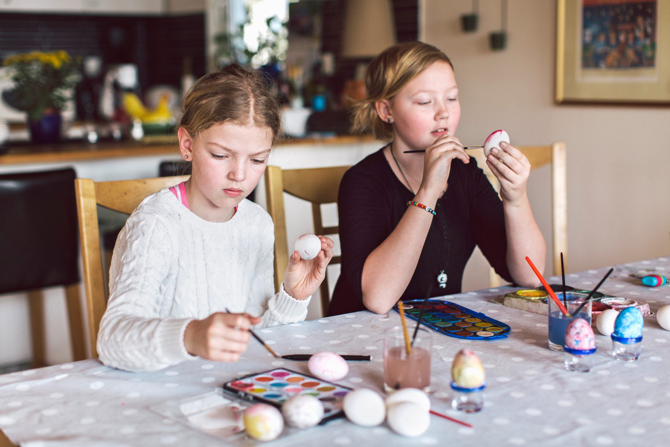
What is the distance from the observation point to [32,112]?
2.66m

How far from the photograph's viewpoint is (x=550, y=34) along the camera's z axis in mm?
2645

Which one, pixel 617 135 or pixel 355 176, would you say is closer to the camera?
pixel 355 176

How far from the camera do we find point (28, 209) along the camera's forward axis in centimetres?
202

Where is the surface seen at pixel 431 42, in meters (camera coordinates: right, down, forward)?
(0.52, -0.97, 3.31)

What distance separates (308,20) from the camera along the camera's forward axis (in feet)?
13.6

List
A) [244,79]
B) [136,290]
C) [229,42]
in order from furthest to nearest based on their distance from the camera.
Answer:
[229,42]
[244,79]
[136,290]

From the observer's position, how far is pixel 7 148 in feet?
8.05

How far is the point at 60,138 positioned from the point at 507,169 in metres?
2.24

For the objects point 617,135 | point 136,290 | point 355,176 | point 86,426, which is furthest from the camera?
point 617,135

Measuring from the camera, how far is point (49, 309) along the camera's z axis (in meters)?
2.46

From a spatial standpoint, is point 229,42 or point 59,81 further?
point 229,42

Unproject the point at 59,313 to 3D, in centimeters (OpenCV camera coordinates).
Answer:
(-111, 36, 249)

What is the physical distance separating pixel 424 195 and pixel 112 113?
307 cm

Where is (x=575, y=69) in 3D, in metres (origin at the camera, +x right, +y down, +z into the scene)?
(1.00, -0.64, 2.55)

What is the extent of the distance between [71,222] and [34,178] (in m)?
0.20

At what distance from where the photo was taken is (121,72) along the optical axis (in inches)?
150

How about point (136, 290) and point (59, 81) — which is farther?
point (59, 81)

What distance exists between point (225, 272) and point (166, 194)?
0.68 feet

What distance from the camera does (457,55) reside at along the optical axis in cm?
312

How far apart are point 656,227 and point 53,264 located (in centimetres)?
219

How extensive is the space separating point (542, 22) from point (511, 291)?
1.76m

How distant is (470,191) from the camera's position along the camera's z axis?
1.59 m
